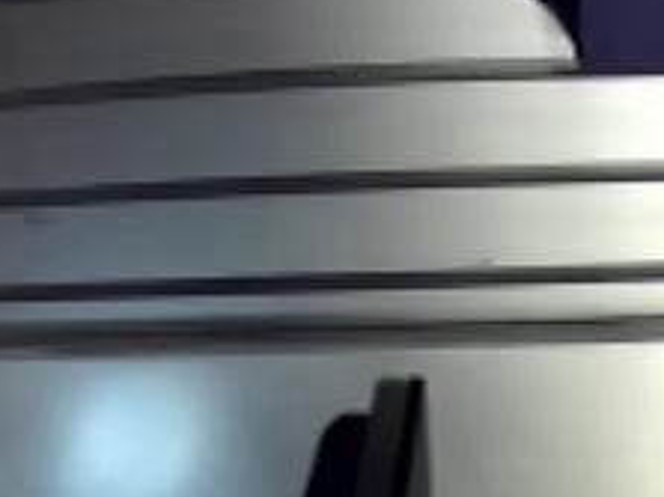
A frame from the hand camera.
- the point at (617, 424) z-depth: 55.1 centimeters
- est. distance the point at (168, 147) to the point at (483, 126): 14.7 centimeters
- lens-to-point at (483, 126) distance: 51.0 centimeters
